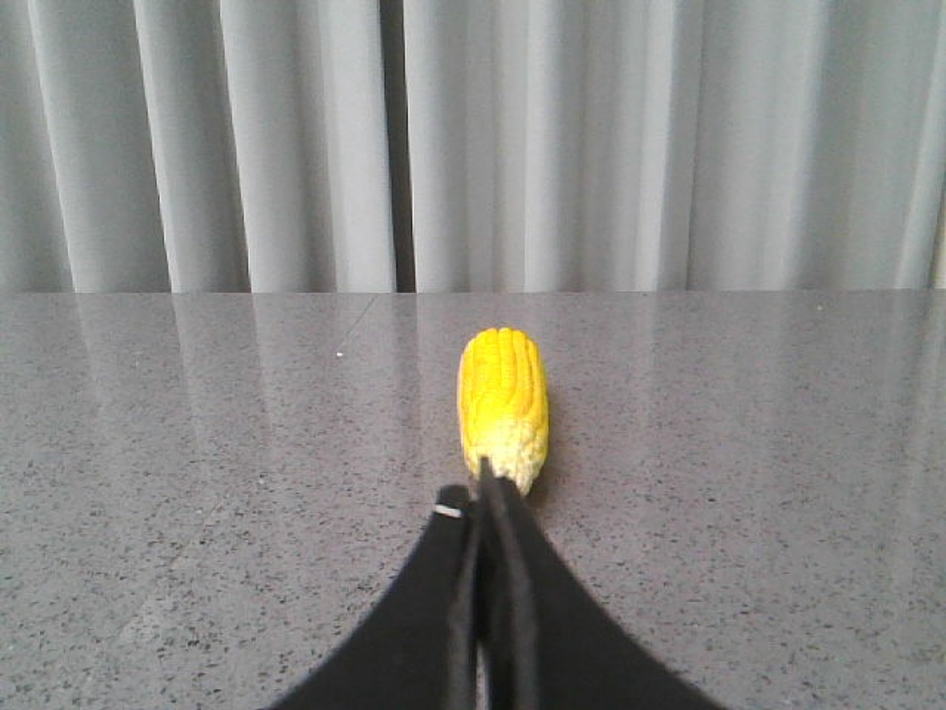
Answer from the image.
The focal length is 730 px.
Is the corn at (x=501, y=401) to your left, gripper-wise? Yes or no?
No.
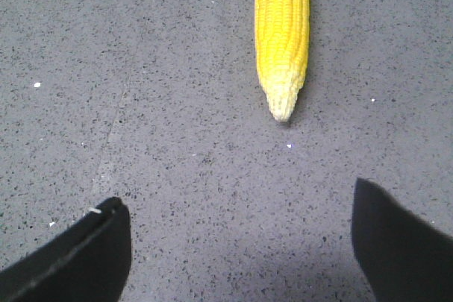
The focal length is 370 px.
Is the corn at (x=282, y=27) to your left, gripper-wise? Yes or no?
No.
